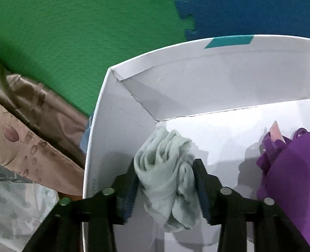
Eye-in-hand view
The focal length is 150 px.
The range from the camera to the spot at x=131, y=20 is 24 cm.
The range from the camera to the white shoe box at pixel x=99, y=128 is 11 cm.
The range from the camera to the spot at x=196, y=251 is 13 cm.
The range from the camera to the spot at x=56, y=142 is 51 cm.
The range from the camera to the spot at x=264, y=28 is 19 cm.
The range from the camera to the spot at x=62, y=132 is 54 cm.
